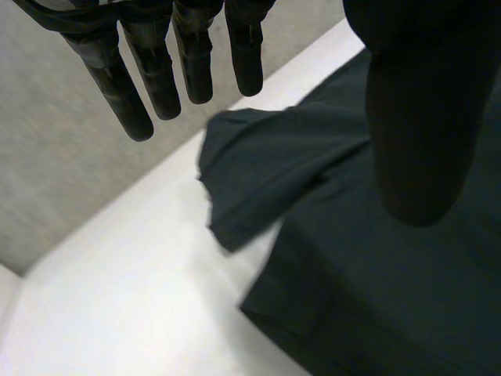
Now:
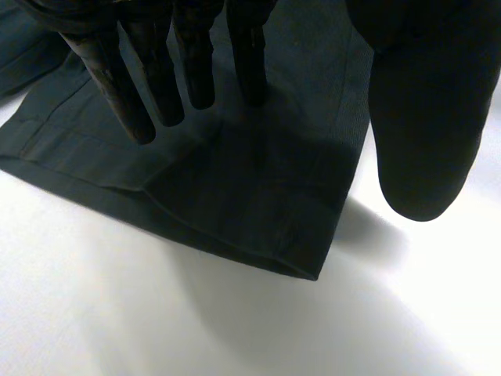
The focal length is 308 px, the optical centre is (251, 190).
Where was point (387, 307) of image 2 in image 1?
out of view
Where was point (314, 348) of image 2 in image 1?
out of view
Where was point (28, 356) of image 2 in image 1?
out of view
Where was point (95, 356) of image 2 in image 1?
out of view
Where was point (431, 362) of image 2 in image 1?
out of view
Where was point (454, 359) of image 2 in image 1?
out of view
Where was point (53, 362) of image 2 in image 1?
out of view
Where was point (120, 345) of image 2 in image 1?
out of view
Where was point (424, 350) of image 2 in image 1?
out of view
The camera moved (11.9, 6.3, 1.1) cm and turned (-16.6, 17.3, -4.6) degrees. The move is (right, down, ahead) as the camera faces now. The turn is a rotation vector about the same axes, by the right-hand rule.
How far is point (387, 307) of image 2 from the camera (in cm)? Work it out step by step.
Same point in image 1: out of view, so can't triangulate
Depth ≈ 18.9 cm
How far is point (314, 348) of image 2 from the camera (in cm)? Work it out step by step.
Same point in image 1: out of view, so can't triangulate
Depth ≈ 18.6 cm
